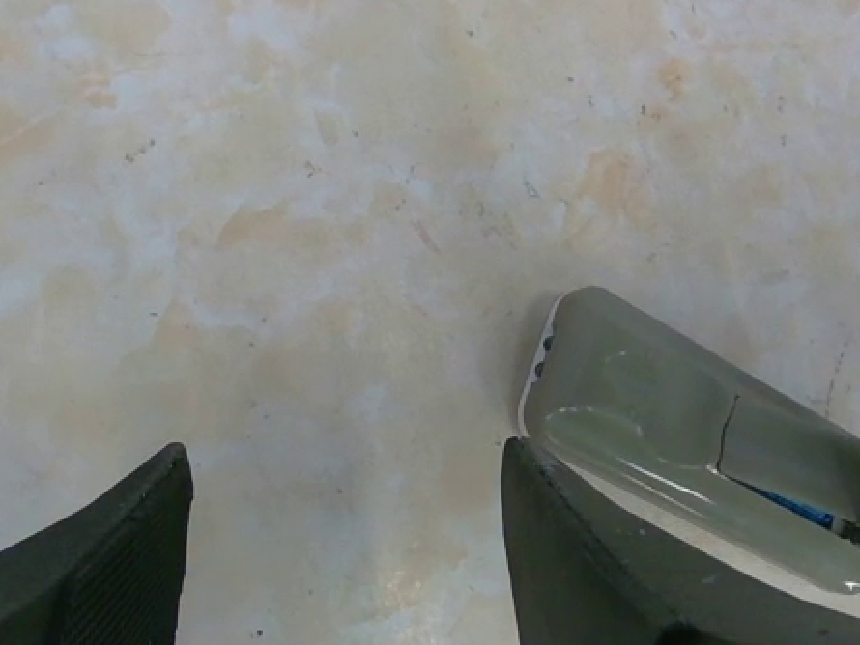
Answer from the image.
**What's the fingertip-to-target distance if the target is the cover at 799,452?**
15.7 cm

